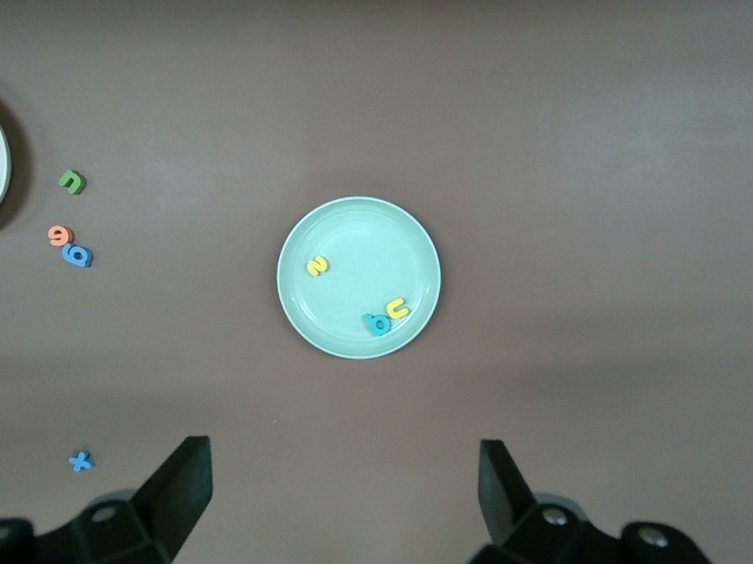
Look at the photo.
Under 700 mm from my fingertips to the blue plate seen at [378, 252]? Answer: Yes.
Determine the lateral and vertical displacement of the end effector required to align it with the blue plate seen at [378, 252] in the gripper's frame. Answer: Right: 13 mm / up: 52 mm.
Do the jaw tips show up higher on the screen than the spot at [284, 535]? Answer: Yes.
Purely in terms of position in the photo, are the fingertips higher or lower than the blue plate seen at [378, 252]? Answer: Lower.
